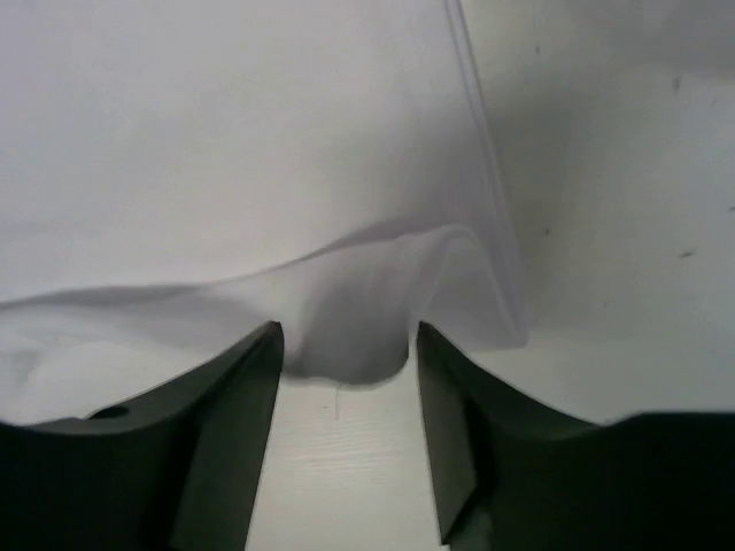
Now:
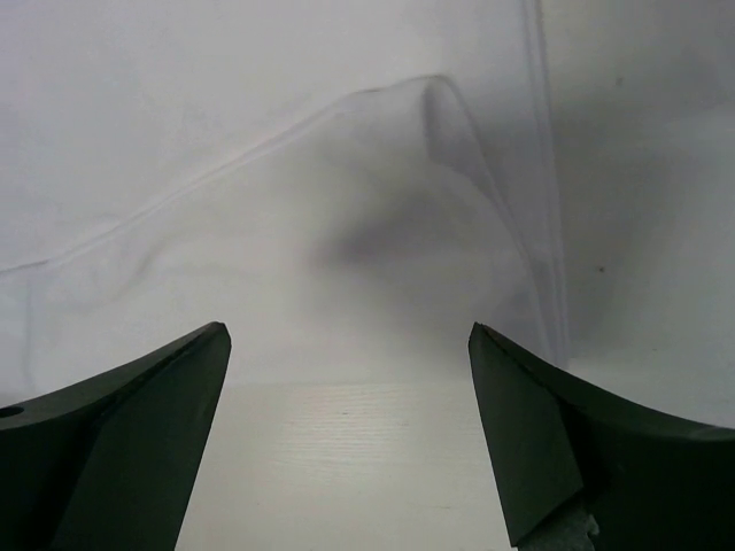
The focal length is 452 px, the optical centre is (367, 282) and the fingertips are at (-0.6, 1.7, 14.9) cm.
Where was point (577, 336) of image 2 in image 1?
[534, 300]
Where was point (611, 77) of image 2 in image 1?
[530, 49]
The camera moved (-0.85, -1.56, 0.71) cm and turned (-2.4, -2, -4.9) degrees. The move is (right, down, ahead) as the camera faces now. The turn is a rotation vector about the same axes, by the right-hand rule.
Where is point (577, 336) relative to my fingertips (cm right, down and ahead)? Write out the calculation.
Match in image 1: (534, 300)
Lens distortion: small
With the camera's turn undone = (534, 300) rotated by (2.4, 2, 4.9) degrees = (551, 296)
Disparity in y = 296 − 336 = -40 px
Pixels from centre = 296 − 282 = 14 px
Depth = (focal length × move down − pixels from centre × move ahead) ÷ disparity = (452 × (-1.56) − 14 × 0.71) ÷ (-40) = (-705.12 − 9.94) ÷ (-40) = -715.06 ÷ (-40) = 17.9 cm
Right of the camera = (x − centre x) × depth ÷ focal length = (577 − 367) × 17.9 ÷ 452 = 8.3 cm
Down from the camera = (y − centre y) × depth ÷ focal length = (336 − 282) × 17.9 ÷ 452 = 2.1 cm
Offset = (right, down, depth) − fingertips = (8.3, 2.1, 17.9) − (-0.6, 1.7, 14.9) = (8.9, 0.4, 3.0) cm
Between the fingers? no
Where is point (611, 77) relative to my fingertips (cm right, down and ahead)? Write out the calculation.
Match in image 1: (530, 49)
Lens distortion: small
With the camera's turn undone = (530, 49) rotated by (2.4, 2, 4.9) degrees = (573, 37)
Disparity in y = 37 − 77 = -40 px
Pixels from centre = 37 − 282 = -245 px
Depth = (focal length × move down − pixels from centre × move ahead) ÷ disparity = (452 × (-1.56) − (-245) × 0.71) ÷ (-40) = (-705.12 − (-173.95)) ÷ (-40) = -531.17 ÷ (-40) = 13.3 cm
Right of the camera = (x − centre x) × depth ÷ focal length = (611 − 367) × 13.3 ÷ 452 = 7.2 cm
Down from the camera = (y − centre y) × depth ÷ focal length = (77 − 282) × 13.3 ÷ 452 = -6.0 cm
Offset = (right, down, depth) − fingertips = (7.2, -6.0, 13.3) − (-0.6, 1.7, 14.9) = (7.8, -7.7, -1.6) cm
Between the fingers? no
